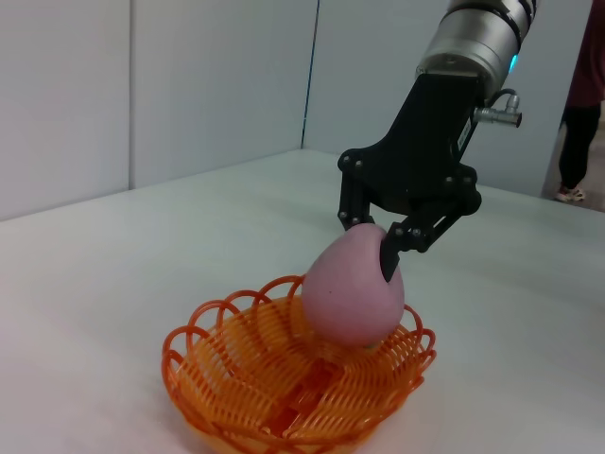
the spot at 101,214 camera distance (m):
0.542
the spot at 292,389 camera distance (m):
0.315
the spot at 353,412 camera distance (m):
0.298
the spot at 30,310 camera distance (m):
0.370
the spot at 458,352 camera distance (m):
0.374
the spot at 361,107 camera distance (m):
0.834
